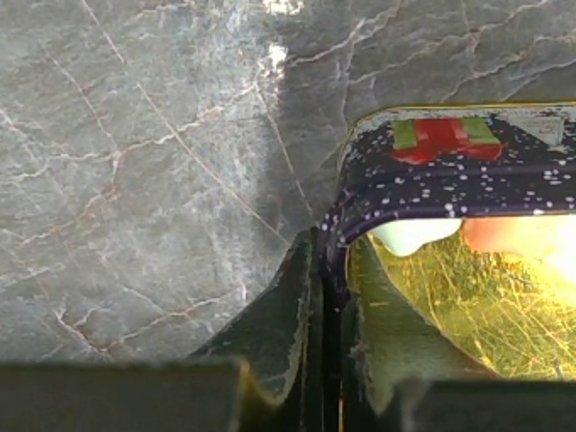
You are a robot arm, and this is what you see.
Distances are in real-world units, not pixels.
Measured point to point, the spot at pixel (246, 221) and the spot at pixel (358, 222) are 59 millimetres apart.
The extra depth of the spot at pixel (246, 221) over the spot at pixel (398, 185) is 55 millimetres.
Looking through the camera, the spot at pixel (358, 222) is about 103 millimetres away.
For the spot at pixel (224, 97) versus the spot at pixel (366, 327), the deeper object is the spot at pixel (224, 97).
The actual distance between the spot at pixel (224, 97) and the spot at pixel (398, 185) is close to 57 millimetres.
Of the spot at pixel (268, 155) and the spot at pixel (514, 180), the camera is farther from the spot at pixel (268, 155).
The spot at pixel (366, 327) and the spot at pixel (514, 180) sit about 33 millimetres from each other.
